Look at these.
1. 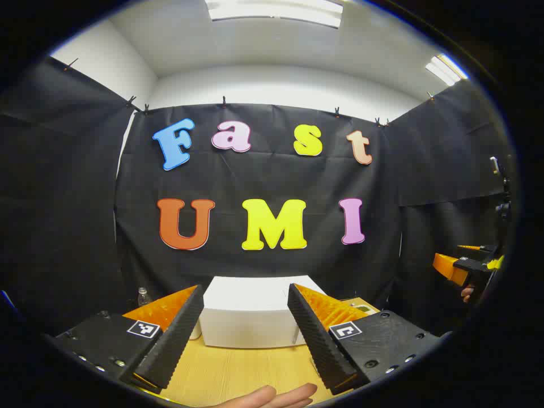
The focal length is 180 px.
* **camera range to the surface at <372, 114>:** 44.5 in
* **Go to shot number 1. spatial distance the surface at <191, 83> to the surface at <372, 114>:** 56.2 in
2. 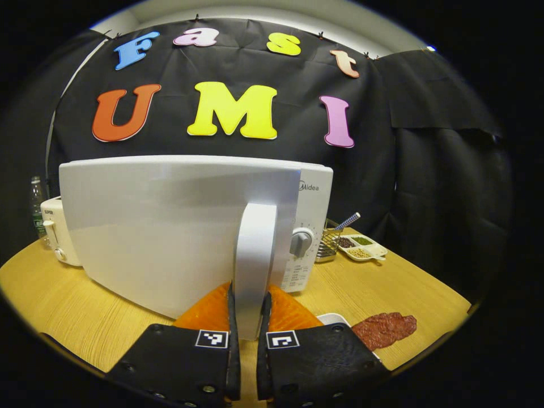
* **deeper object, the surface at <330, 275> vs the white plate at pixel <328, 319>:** the surface at <330, 275>
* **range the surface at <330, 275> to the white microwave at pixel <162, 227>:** 13.6 in
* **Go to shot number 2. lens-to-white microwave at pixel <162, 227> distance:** 4.6 in
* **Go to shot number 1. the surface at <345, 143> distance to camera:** 40.9 in
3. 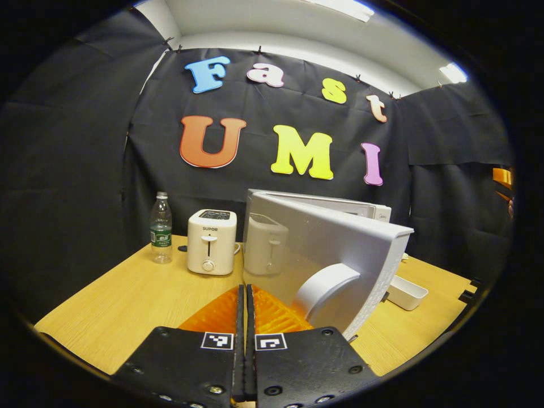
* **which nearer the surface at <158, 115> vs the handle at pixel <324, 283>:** the handle at pixel <324, 283>
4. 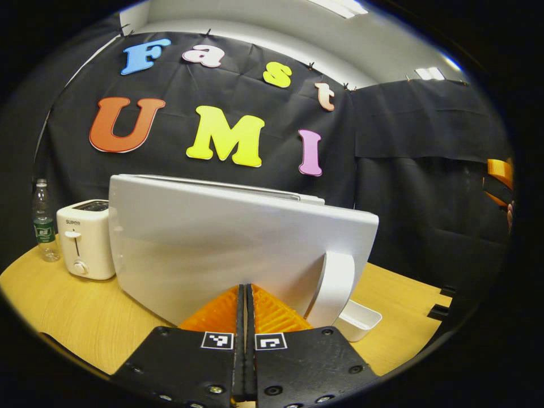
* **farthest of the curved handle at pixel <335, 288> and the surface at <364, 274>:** the surface at <364, 274>
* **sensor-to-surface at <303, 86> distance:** 35.8 in
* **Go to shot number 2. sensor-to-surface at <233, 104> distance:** 22.9 in
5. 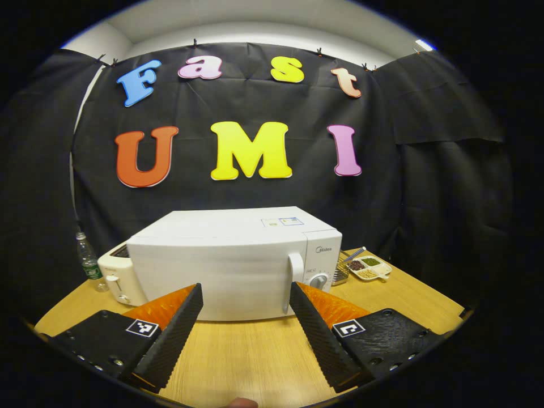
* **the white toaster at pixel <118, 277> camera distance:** 10.3 in
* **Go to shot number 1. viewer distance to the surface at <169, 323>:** 2.7 in
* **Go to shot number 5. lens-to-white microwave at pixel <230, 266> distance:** 10.8 in
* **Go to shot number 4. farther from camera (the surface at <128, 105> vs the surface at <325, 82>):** the surface at <325, 82>
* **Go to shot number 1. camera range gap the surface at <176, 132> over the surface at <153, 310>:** 32.1 in
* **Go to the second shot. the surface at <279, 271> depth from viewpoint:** 5.5 in
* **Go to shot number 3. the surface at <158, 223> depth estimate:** 15.4 in
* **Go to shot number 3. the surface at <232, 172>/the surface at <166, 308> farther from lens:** the surface at <232, 172>
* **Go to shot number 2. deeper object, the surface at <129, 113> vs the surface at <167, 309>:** the surface at <129, 113>
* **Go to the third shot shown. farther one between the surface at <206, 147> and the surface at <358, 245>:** the surface at <206, 147>
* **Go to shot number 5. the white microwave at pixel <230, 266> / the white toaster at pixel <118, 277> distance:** 11.1 in
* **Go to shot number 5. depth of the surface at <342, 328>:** 2.6 in
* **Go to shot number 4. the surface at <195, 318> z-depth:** 3.2 in
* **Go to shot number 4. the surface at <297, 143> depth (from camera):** 35.2 in
